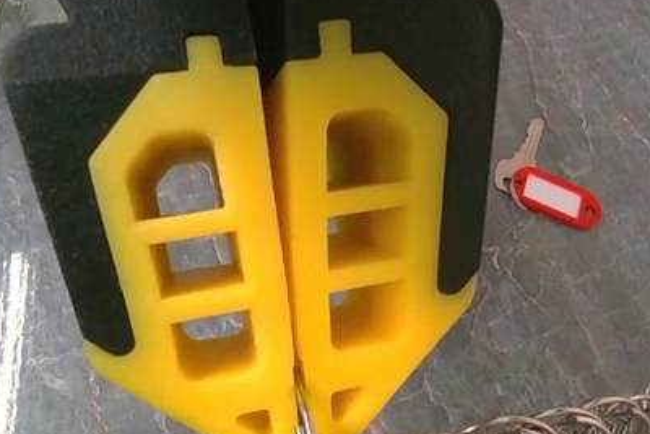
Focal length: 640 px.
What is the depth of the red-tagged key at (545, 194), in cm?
32.3
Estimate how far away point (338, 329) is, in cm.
9.2
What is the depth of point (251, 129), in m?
0.072
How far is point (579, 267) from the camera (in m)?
0.307
